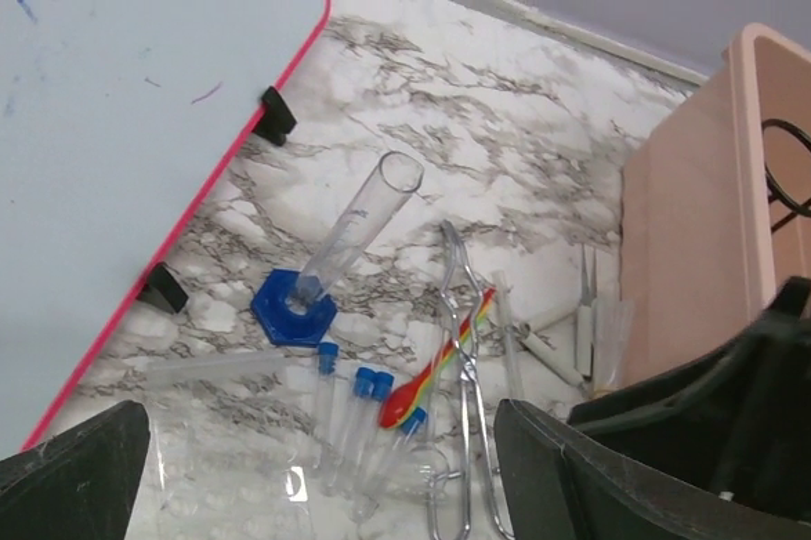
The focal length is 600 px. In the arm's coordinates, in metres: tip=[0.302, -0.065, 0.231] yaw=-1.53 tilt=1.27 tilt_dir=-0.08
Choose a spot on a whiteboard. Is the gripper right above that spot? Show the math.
Whiteboard: at (4, 137)
Going straight down, the gripper lands at: (202, 503)
Error right in the image ≈ -0.112 m
Error up in the image ≈ 0.144 m
Image right, in the arm's axes = (cos(yaw), sin(yaw)) = (cos(-1.53), sin(-1.53)) = (0.041, -0.999)
Image up, in the arm's axes = (-sin(yaw), cos(yaw)) = (0.999, 0.041)
Move = error right × image right + error up × image up = -0.112 × (0.041, -0.999) + 0.144 × (0.999, 0.041) = (0.139, 0.118) m
Goal = tip + move = (0.302, -0.065) + (0.139, 0.118) = (0.441, 0.053) m
Distance to move = √(0.139² + 0.118²) = 0.182 m
Lined up (within 0.02 m)? 0.182 ≥ 0.02, so no
